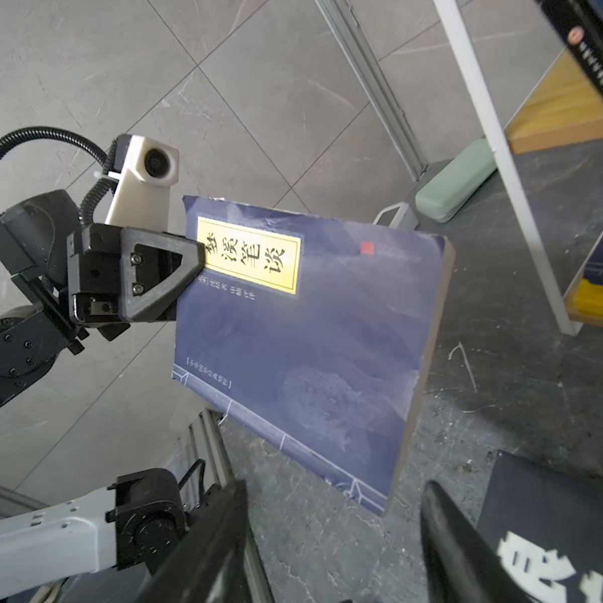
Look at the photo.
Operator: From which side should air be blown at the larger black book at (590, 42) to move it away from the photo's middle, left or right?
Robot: left
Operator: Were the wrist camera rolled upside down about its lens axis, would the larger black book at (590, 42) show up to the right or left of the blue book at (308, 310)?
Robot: left
